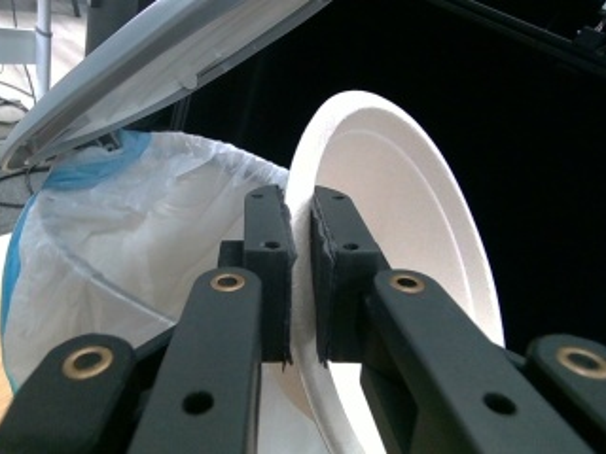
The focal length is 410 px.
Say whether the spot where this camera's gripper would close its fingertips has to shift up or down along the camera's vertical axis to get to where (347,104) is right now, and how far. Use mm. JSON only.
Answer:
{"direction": "up", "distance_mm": 46}

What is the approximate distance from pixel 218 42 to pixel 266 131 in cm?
120.7

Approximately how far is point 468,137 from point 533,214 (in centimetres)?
23.9

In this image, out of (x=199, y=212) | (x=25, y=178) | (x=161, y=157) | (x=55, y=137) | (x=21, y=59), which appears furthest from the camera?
(x=21, y=59)

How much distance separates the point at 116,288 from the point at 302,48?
4.012ft

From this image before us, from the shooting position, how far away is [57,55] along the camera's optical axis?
2.408 metres

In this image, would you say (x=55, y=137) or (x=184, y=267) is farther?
(x=184, y=267)

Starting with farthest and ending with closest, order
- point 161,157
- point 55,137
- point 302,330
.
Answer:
point 161,157 → point 55,137 → point 302,330

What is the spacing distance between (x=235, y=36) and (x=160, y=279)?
0.700 ft

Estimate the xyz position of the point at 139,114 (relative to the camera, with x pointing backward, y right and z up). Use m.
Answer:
(-0.262, -0.108, 0.074)

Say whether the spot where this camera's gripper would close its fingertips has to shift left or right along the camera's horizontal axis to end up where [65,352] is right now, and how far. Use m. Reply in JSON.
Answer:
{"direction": "left", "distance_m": 0.030}

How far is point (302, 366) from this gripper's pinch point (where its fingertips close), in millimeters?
39

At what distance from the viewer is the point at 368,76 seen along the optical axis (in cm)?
115.5

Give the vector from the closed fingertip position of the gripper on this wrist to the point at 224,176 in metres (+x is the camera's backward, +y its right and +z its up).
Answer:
(-0.214, -0.058, 0.035)

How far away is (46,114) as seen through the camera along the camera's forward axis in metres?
0.134

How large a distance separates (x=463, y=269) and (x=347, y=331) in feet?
0.515

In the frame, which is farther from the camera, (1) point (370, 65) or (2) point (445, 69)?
(1) point (370, 65)

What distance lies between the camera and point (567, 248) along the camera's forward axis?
100.1 centimetres

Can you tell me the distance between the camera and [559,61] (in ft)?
2.975

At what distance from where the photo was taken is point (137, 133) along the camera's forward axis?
27.0cm

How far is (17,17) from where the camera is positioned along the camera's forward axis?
2.051 metres

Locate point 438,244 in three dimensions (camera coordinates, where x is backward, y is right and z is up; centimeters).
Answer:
(-22.8, 7.2, -1.0)

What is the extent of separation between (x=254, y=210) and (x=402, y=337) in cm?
5.1

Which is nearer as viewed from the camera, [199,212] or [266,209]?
[266,209]

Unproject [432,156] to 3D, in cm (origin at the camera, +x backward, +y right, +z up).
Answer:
(-21.8, 6.6, 3.7)

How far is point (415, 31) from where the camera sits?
3.437 ft

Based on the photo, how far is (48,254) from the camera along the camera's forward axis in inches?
6.84
